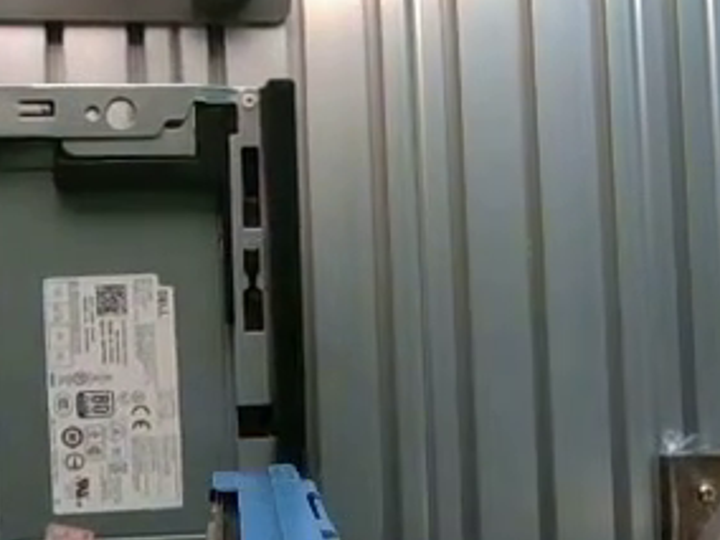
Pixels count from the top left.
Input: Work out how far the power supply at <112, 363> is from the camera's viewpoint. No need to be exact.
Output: 322 millimeters
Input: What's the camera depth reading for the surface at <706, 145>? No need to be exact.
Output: 552 millimeters
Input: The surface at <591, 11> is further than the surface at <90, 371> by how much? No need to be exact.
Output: 224 millimeters
